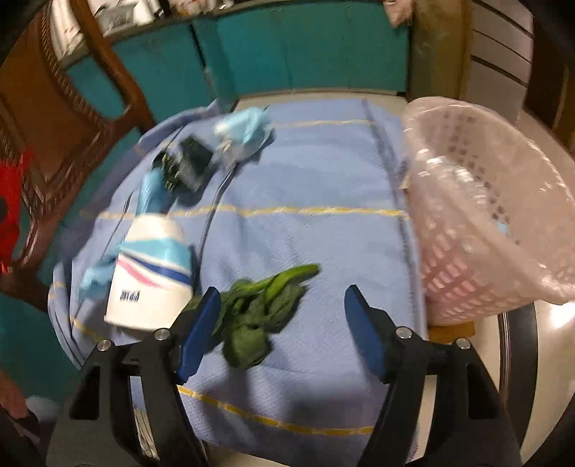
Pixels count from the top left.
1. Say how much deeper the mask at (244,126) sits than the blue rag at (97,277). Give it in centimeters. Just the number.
8.9
